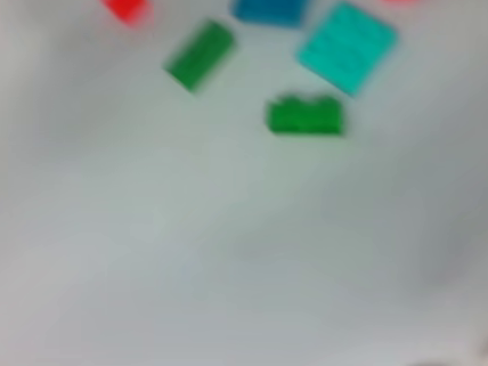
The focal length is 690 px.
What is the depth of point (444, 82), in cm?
28.7
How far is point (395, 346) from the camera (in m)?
0.264
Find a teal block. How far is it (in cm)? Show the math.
Position in the image: (347, 46)
Edges: (324, 76), (372, 16)
Size in pixels = sqrt((372 - 324)**2 + (76 - 16)**2) = 77 px
True size ~ 3.3 cm
Depth = focal length * true size / size in pixels = 690 * 3.3 / 77 = 29.6 cm
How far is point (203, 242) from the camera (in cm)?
29.3
